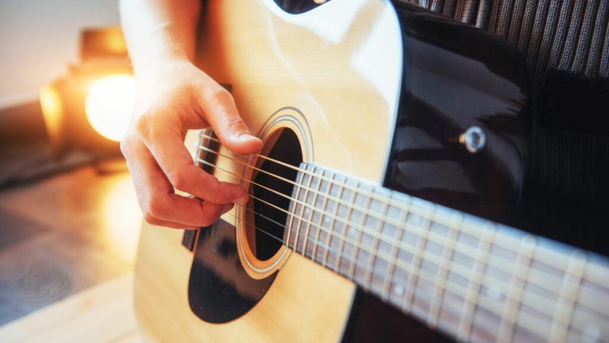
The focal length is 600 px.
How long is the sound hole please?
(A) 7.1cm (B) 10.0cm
(B) 10.0cm
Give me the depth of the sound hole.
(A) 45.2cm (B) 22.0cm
(A) 45.2cm
